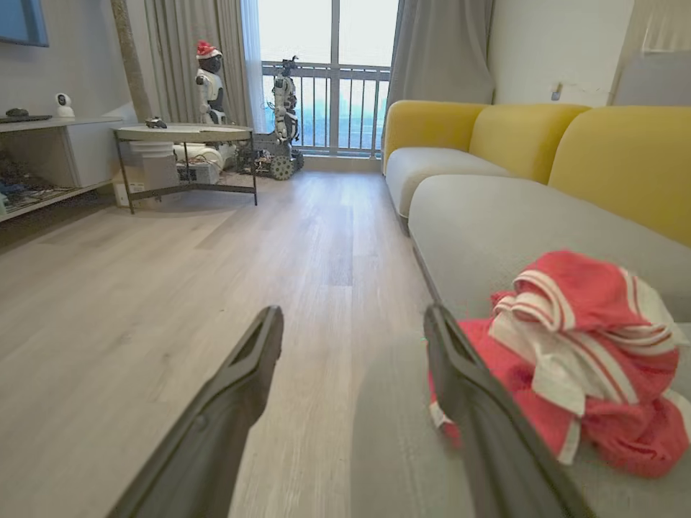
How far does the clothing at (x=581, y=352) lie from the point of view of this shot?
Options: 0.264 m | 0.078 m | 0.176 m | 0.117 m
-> 0.264 m
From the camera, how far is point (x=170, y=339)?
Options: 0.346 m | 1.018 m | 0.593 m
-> 1.018 m
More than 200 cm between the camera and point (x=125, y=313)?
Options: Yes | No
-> No
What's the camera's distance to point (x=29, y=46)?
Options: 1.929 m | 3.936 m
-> 1.929 m
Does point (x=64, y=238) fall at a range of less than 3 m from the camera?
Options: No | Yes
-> Yes
